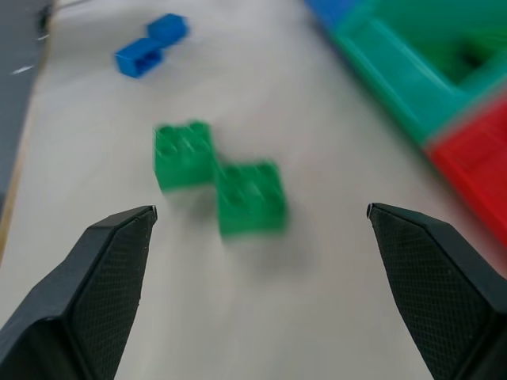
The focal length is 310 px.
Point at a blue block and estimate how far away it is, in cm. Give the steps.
Pixel: (139, 55)
Edges: (120, 69), (161, 45)
Apparent size = √((161 - 120)² + (69 - 45)²) = 48 px
Real size ≈ 3.8 cm
Depth = focal length × real size / apparent size = 310 × 3.8 / 48 = 24.5 cm
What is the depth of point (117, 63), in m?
0.24
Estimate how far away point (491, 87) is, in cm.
14.0
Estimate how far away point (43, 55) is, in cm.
26.8
